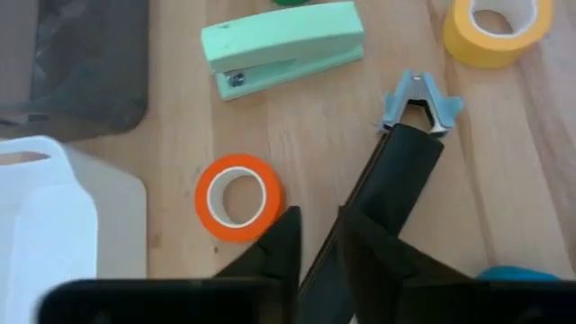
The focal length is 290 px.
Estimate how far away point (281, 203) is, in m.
0.203
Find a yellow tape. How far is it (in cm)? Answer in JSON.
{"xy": [487, 49], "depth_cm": 19.7}
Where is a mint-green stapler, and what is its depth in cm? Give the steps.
Position in the image: (271, 48)
Edges: (209, 66), (359, 19)
Size in pixels = sqrt((359 - 209)^2 + (66 - 19)^2) = 157 px
Actual size: about 11.0 cm
Depth = focal length * actual size / size in pixels = 290 * 11.0 / 157 = 20.3 cm
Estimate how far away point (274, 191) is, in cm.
19.8
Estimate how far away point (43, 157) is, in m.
0.204
